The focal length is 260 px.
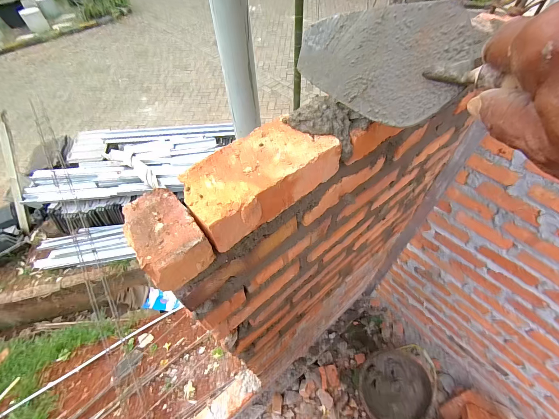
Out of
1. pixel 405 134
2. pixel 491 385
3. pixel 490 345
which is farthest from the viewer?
pixel 491 385

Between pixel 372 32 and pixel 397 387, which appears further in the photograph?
pixel 397 387

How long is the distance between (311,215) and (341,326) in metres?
1.16

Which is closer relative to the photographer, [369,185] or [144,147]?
[369,185]

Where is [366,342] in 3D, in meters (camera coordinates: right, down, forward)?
(0.414, 0.632, 1.255)

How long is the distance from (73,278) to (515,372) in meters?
2.75

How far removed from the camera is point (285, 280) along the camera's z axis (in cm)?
40.9

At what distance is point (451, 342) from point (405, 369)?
0.23 m

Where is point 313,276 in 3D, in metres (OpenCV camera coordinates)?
(0.063, 0.126, 0.494)

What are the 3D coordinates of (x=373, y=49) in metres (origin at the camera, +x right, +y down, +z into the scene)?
(0.078, -0.134, 0.218)

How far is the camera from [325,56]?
0.24m

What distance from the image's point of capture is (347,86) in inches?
9.36

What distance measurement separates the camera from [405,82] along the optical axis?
21.3cm

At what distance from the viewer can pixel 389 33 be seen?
20.9 centimetres

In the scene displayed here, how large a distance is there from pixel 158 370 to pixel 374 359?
140.2 centimetres

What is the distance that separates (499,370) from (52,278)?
2876mm

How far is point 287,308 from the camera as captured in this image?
1.627ft

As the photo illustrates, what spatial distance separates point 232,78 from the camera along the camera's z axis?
176.0 centimetres

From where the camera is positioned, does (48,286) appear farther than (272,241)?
Yes

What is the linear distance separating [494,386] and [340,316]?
0.62m

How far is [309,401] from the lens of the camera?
3.752 feet

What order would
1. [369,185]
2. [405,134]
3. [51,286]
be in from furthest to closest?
1. [51,286]
2. [369,185]
3. [405,134]

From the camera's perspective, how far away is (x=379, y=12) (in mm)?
207
